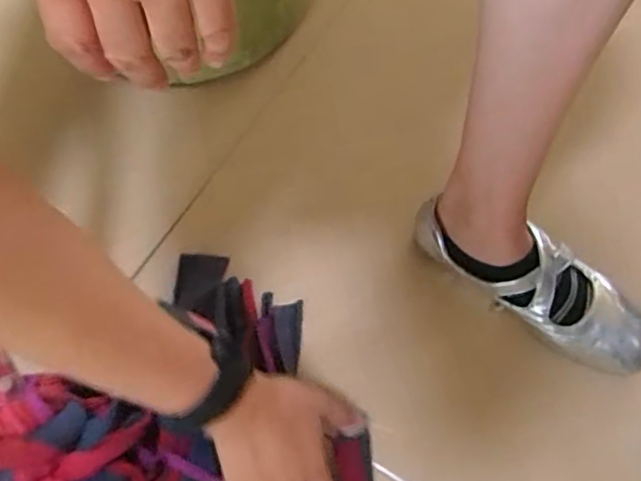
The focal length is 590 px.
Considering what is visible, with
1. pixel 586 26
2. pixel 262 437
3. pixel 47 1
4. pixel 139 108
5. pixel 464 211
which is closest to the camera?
pixel 47 1

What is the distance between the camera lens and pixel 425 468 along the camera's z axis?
54.5cm

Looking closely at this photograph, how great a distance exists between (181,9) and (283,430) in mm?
328

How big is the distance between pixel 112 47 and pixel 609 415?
1.711 ft

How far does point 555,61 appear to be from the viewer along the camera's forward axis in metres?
0.372

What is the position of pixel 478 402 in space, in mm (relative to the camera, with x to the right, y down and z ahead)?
(155, 157, 559)

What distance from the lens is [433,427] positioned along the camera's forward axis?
55.9cm

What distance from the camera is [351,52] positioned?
76.1 centimetres

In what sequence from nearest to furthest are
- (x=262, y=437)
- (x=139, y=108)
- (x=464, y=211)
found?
(x=262, y=437)
(x=464, y=211)
(x=139, y=108)

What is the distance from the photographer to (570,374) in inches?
21.72

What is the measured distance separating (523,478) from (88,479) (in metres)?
0.375

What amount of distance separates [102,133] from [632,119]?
0.672 m

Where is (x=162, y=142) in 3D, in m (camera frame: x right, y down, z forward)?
(-0.182, -0.115, 0.721)

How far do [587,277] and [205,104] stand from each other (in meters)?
0.483

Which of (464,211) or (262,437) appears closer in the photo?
(262,437)

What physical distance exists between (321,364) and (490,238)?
0.687 feet

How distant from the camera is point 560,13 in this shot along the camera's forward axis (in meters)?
0.349

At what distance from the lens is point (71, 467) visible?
0.504m

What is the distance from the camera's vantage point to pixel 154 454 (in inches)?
21.11

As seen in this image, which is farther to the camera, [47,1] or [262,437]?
[262,437]

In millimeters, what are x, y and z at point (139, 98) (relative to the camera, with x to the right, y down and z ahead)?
(-209, -169, 727)

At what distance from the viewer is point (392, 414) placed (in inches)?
22.46
